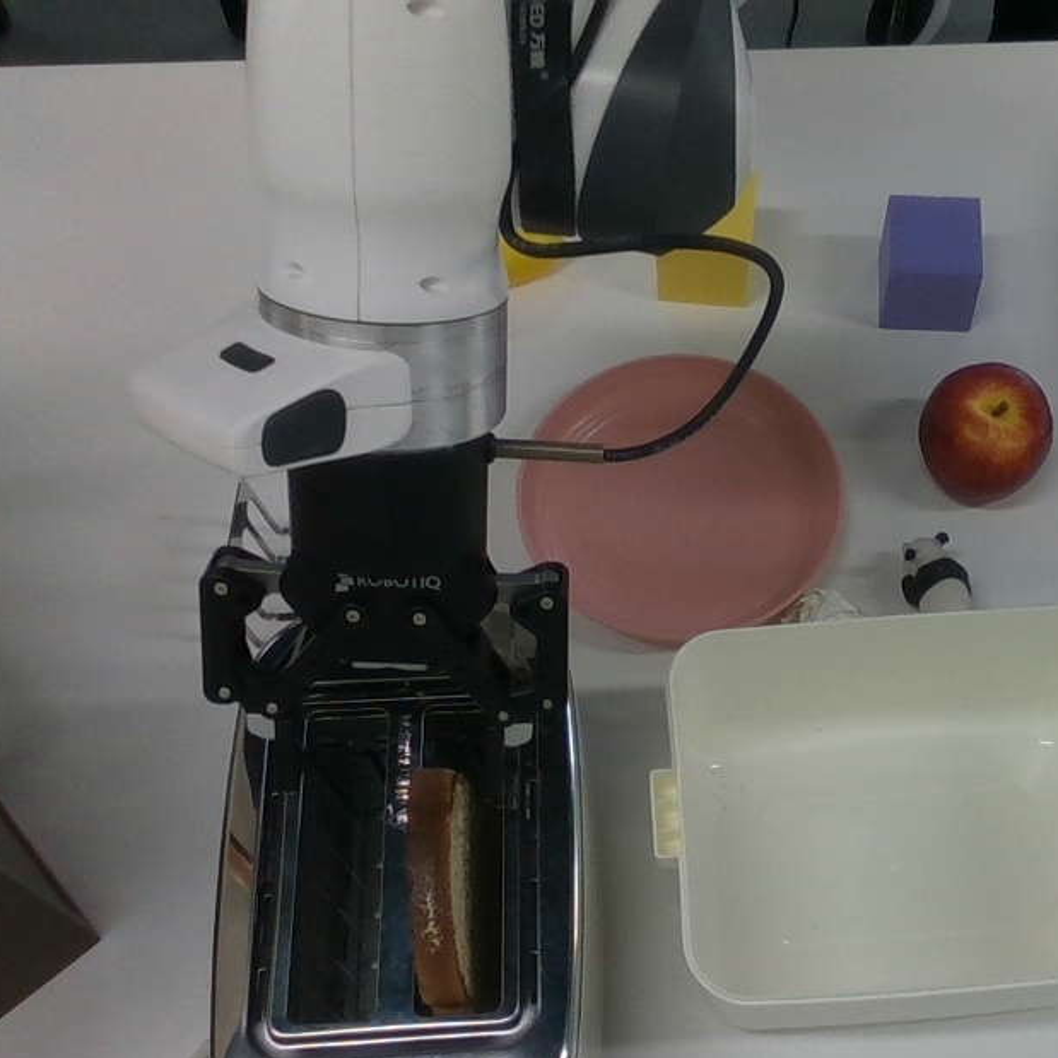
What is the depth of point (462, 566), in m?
0.599
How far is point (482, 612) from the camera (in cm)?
60.7
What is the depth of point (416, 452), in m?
0.572
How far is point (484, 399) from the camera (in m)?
0.552
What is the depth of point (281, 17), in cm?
47.7
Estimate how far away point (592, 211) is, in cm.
59.1
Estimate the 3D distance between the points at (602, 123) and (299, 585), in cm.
21.1
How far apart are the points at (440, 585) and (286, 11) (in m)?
0.217
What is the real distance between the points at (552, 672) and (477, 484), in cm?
8.8
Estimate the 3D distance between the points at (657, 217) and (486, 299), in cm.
8.5
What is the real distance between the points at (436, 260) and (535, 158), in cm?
8.1
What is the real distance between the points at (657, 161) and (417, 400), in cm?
13.0
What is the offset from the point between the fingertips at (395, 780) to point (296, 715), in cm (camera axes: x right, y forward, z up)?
-3.8, -1.6, 2.9
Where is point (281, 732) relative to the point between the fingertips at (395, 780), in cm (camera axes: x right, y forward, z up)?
-4.0, -2.9, 2.3
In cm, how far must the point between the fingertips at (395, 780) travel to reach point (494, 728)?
5.6
